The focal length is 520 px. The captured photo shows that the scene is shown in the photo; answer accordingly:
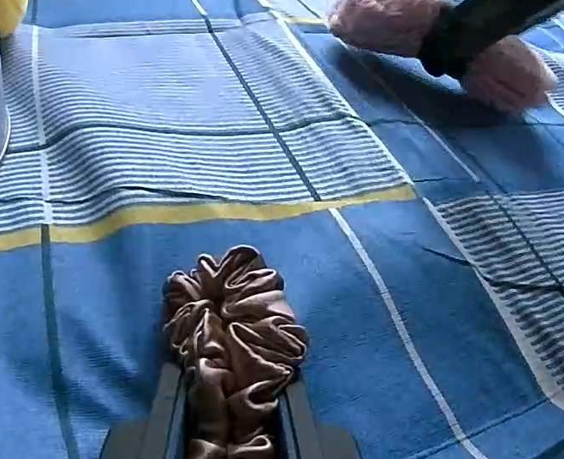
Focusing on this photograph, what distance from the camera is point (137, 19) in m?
0.258

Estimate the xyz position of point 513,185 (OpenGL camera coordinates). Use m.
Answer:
(0.105, 0.020, -0.218)

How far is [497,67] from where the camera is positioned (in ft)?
0.824

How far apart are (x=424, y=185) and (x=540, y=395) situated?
3.69 inches

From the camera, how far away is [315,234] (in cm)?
16.6

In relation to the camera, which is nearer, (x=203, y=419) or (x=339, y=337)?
(x=203, y=419)

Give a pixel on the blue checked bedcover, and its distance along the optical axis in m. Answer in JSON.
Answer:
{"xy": [487, 291], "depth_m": 0.164}

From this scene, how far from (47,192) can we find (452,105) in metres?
0.202

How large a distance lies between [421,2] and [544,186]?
4.59 inches

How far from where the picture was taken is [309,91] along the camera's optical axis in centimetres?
23.3

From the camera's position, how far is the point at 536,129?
0.879 ft

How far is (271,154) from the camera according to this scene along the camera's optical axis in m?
0.192

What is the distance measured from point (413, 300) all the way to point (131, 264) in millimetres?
85

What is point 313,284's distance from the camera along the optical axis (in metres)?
0.150

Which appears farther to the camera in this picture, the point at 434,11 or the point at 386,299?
the point at 434,11

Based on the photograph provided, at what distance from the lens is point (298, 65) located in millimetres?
250

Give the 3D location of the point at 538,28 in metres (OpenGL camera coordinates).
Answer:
(0.247, 0.190, -0.425)

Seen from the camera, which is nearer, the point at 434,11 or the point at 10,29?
the point at 10,29

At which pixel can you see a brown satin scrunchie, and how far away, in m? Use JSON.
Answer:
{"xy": [233, 325], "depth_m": 0.116}
